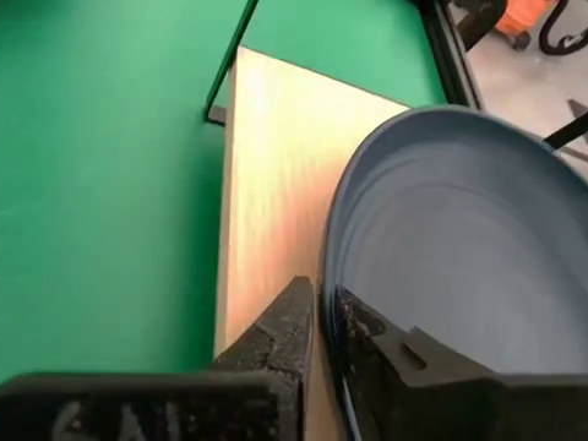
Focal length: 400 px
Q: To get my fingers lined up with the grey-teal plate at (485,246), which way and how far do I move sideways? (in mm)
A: 78 mm to the right.
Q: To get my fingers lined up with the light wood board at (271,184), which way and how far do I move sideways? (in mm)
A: 13 mm to the left.
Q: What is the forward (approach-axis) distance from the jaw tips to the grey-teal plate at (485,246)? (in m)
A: 0.059 m.
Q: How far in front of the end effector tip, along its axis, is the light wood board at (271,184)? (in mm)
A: 48 mm.
